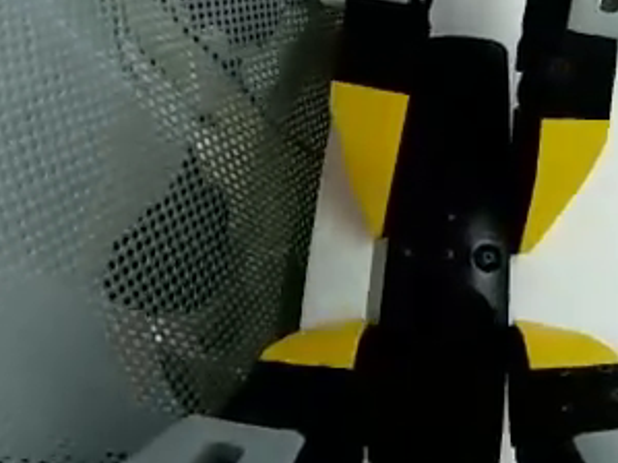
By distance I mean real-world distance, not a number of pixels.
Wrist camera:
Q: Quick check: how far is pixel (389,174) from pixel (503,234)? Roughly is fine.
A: 40 millimetres.
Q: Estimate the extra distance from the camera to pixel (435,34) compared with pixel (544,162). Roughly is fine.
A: 62 millimetres.
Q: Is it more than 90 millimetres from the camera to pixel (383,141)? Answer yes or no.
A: Yes.
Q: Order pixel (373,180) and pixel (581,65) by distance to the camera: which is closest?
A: Pixel (581,65).
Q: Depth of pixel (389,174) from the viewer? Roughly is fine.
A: 122 millimetres.
